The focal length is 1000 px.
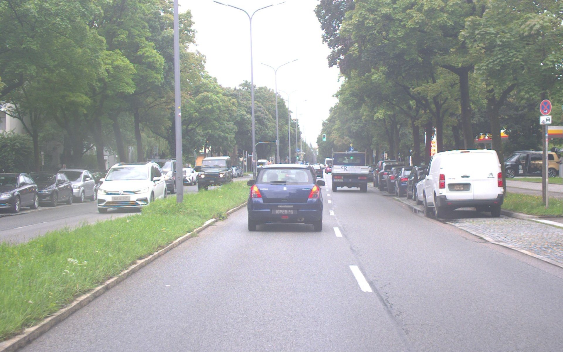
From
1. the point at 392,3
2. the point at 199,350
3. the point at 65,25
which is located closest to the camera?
the point at 199,350

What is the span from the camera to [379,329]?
9.26 m

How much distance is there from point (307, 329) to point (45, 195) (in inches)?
1215

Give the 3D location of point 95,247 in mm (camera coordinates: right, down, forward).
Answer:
(-2588, 1051, 14110)

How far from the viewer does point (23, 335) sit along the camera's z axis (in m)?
8.10

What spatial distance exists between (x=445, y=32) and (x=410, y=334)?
26.1 metres

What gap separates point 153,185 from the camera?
33.7m

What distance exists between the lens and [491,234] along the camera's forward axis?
73.7 feet

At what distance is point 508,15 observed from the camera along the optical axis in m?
28.7

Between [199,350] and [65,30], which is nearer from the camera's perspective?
[199,350]

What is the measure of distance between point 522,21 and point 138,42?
3518cm

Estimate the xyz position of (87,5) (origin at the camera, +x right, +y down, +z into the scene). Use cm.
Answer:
(-763, -659, 3996)

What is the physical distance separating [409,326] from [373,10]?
1025 inches

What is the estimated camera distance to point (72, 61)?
4409 cm

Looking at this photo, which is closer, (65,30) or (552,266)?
(552,266)

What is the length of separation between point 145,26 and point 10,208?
26197 millimetres

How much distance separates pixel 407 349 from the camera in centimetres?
819

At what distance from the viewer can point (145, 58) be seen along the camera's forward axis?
58.9 meters

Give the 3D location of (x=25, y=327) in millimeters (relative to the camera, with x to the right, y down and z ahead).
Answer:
(-2079, 1261, 8224)

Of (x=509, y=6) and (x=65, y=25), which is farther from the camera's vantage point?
(x=65, y=25)

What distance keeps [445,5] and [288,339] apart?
26522mm

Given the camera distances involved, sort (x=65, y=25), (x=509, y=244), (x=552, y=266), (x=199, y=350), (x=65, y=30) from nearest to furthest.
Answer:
(x=199, y=350)
(x=552, y=266)
(x=509, y=244)
(x=65, y=30)
(x=65, y=25)

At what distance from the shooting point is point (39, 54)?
44542mm
